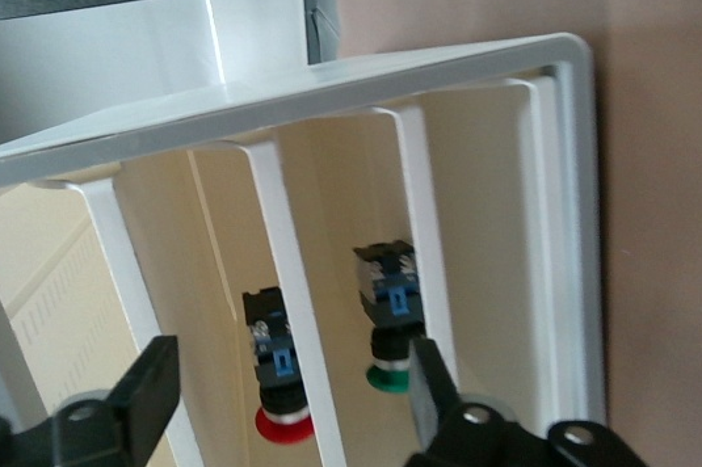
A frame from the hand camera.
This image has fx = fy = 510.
Relative to the gripper, the green-capped button at x=389, y=322 is on the right.
The straight-line distance between the gripper tips and the red-capped button at x=282, y=367 is 11 cm.
The approach-axis offset between the TCP and the green-capped button at x=389, y=322 is 11 cm.
